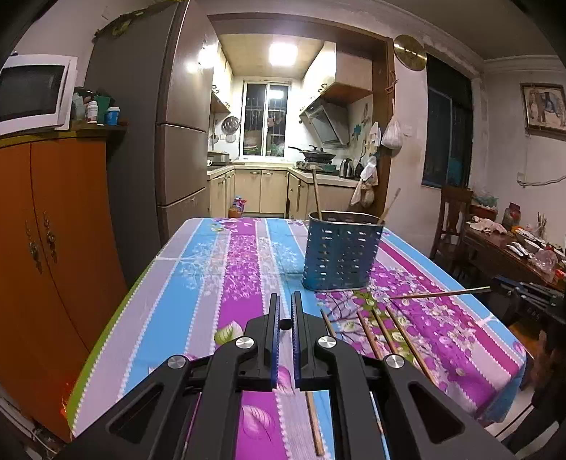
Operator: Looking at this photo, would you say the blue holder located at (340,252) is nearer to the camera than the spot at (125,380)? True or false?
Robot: false
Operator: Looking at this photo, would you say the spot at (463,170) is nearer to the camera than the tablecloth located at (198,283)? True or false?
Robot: false
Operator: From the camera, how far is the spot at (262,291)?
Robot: 41 cm
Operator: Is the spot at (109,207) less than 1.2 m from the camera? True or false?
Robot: true
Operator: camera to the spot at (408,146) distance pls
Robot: 150 cm
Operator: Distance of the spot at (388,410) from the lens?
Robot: 5 cm
